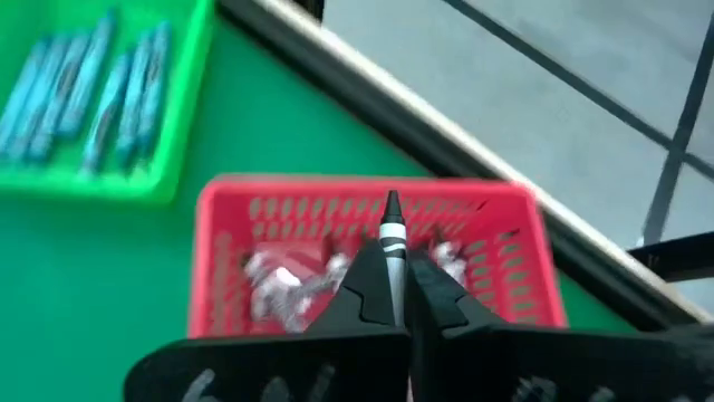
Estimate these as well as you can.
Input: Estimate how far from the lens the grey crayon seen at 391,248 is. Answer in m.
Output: 0.101
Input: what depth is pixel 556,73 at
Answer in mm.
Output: 1342
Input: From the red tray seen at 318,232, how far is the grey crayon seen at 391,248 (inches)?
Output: 3.7
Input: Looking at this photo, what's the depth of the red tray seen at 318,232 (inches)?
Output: 7.5
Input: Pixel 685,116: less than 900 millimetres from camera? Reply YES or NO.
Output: NO.
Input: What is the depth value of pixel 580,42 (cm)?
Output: 143.1
